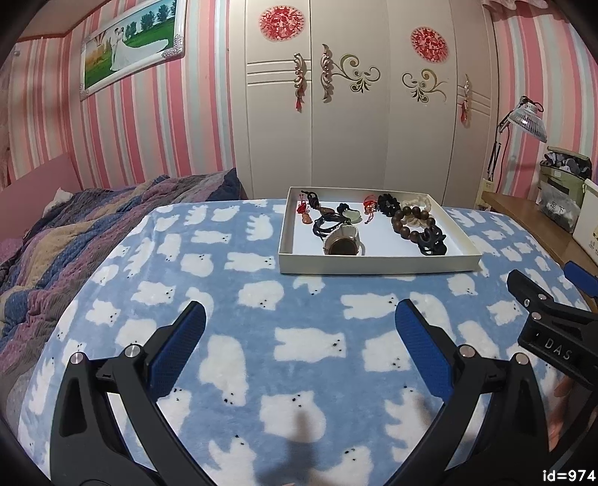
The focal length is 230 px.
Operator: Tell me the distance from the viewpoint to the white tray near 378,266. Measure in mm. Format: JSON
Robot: {"estimate_mm": 304}
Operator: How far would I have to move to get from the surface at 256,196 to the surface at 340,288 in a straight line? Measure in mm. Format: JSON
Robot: {"estimate_mm": 1032}
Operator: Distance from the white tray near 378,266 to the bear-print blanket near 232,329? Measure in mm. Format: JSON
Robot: {"estimate_mm": 205}
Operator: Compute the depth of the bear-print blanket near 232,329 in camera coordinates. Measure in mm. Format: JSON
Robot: {"estimate_mm": 239}
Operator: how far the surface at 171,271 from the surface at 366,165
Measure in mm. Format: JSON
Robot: {"estimate_mm": 1081}
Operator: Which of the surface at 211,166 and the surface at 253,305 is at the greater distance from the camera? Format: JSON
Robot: {"estimate": "surface at 211,166"}
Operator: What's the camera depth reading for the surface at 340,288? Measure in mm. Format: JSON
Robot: {"estimate_mm": 295}
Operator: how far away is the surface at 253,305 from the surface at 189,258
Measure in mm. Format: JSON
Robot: {"estimate_mm": 147}
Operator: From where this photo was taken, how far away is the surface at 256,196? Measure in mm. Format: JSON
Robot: {"estimate_mm": 1239}
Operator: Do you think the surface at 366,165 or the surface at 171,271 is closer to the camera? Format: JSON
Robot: {"estimate": "surface at 171,271"}
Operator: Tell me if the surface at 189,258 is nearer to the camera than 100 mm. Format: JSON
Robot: {"estimate": false}
